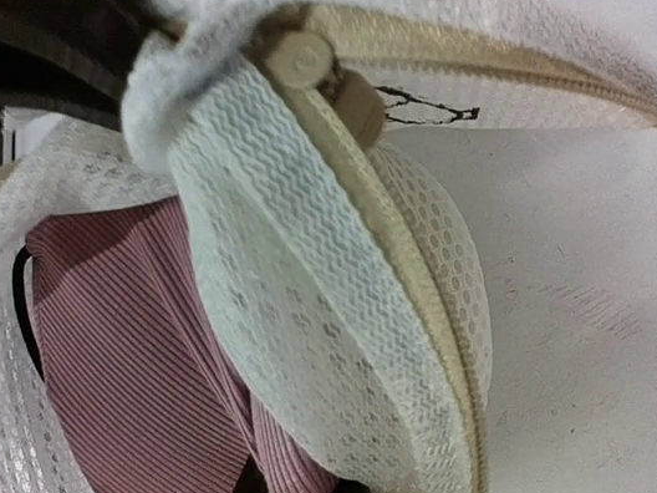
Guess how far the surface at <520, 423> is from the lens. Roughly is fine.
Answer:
around 6 in
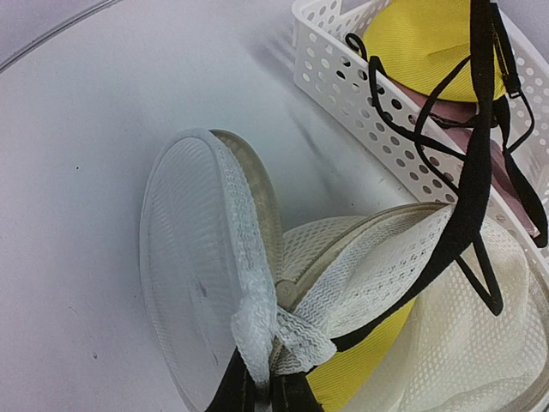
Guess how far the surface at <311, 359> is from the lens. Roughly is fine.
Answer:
around 3 in
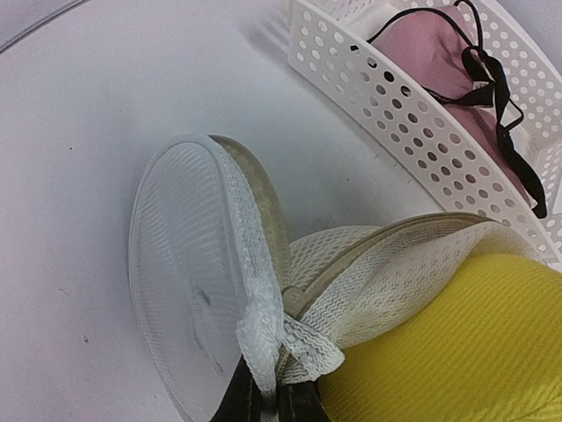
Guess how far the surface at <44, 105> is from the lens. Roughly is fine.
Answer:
around 9 in
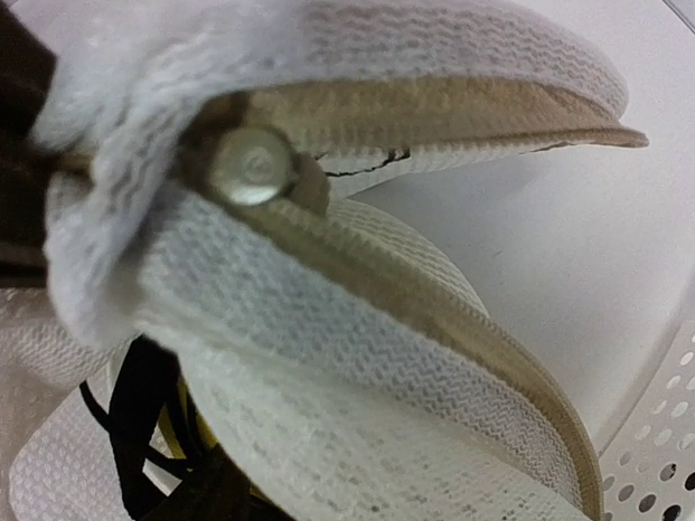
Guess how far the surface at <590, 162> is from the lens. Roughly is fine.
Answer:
around 7 in
